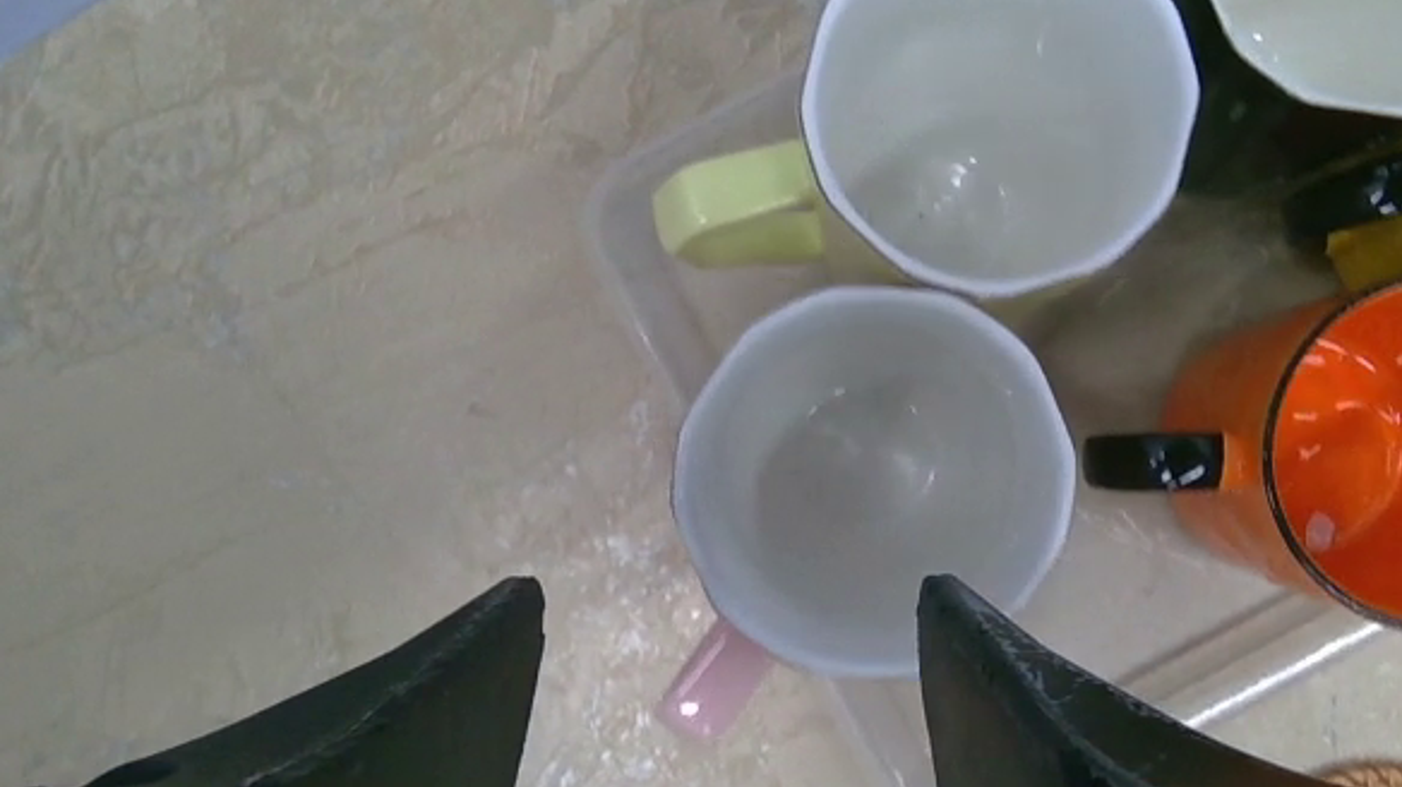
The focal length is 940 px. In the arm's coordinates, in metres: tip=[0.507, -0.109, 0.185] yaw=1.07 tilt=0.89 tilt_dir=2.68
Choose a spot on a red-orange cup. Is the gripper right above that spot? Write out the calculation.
Red-orange cup: at (1347, 445)
Where the gripper would land: (752, 567)
Gap right in the picture ≈ 0.183 m
Gap up in the picture ≈ 0.032 m
Picture right, in the arm's axes = (cos(yaw), sin(yaw)) = (cos(1.07), sin(1.07)) = (0.480, 0.877)
Picture up, in the arm's axes = (-sin(yaw), cos(yaw)) = (-0.877, 0.480)
Move = gap right × picture right + gap up × picture up = 0.183 × (0.480, 0.877) + 0.032 × (-0.877, 0.480) = (0.060, 0.176) m
New position = tip + move = (0.507, -0.109) + (0.060, 0.176) = (0.567, 0.067) m
Distance to move = √(0.060² + 0.176²) = 0.186 m
Lined up (within 0.02 m)? 0.186 ≥ 0.02, so no
